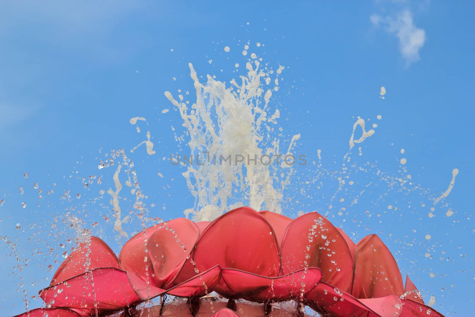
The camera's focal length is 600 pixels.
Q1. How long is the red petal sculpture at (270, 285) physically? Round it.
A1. Roughly 45 centimeters.

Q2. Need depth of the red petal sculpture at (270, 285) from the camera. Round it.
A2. Close to 296 centimeters.

